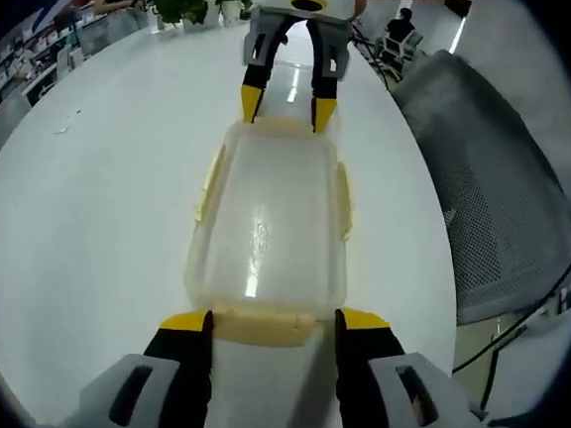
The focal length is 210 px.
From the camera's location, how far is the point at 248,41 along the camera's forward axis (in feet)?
0.471

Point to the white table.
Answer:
(91, 221)

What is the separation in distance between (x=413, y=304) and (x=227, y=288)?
0.150 metres

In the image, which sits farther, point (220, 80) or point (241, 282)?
point (220, 80)

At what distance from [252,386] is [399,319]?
120 millimetres

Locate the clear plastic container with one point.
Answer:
(268, 221)

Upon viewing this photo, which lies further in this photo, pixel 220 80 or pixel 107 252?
pixel 220 80

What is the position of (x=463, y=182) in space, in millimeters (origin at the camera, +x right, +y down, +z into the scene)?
(246, -43, 210)

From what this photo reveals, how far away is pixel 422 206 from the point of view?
195 millimetres

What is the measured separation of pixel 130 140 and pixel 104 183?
64 millimetres

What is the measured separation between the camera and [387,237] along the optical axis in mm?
169

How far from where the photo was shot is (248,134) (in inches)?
8.06

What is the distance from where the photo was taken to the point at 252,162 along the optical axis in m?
0.186

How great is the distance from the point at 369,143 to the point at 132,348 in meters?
0.308

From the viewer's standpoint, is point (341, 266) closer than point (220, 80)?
Yes

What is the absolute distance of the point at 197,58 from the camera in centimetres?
31.7

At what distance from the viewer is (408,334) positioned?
0.128 metres

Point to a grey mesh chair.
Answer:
(488, 201)

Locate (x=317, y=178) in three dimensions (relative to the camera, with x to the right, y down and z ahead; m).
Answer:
(0.029, -0.032, 0.188)

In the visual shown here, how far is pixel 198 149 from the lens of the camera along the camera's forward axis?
189mm
